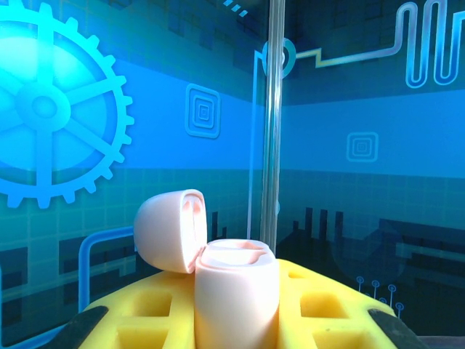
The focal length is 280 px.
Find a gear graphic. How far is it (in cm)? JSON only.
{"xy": [25, 114], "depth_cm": 38.7}
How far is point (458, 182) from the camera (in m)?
0.60
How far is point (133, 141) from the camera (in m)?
0.52
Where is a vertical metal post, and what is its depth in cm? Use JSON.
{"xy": [269, 225], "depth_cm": 86.6}
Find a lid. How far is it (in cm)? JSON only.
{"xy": [170, 223], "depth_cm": 6.4}
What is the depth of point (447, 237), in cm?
61.6
